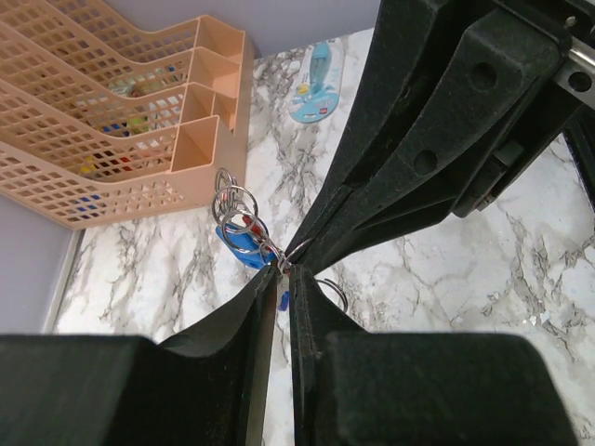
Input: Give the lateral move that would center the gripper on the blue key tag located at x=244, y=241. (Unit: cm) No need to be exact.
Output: left by 2
